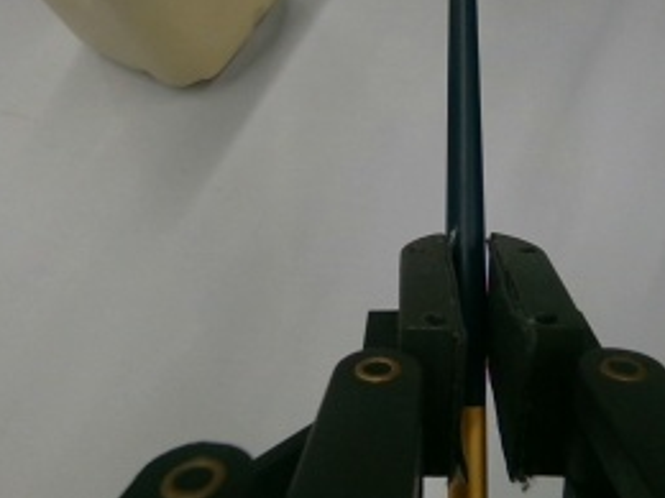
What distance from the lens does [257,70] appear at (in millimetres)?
262

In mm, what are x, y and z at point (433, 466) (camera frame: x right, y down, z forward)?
(15, 31, 78)

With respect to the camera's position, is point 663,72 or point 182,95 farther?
point 182,95

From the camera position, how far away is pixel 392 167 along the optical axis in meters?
0.232

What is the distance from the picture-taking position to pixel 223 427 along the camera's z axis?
0.210 meters

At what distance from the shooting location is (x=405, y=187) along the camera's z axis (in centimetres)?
22.8

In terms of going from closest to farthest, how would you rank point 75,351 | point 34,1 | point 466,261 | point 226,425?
point 466,261 → point 226,425 → point 75,351 → point 34,1

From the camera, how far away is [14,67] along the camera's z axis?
288mm

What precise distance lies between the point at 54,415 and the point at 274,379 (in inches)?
3.33

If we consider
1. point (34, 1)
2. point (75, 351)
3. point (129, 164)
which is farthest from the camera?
point (34, 1)

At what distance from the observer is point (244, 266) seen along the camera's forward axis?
0.230 m

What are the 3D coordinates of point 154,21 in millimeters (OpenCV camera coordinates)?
(-65, -85, 219)

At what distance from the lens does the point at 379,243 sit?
22.2 cm

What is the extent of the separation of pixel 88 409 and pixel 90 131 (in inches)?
4.84

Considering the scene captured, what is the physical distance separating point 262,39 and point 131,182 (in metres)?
0.089

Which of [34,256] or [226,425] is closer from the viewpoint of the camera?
[226,425]

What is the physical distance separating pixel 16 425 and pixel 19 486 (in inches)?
0.87

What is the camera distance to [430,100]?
0.240 m

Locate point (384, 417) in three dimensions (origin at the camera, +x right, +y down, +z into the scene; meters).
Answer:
(0.006, 0.019, 0.063)

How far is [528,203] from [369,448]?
178 millimetres

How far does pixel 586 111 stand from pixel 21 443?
0.849 ft

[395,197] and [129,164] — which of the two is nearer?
[395,197]

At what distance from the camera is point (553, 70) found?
23.3 centimetres
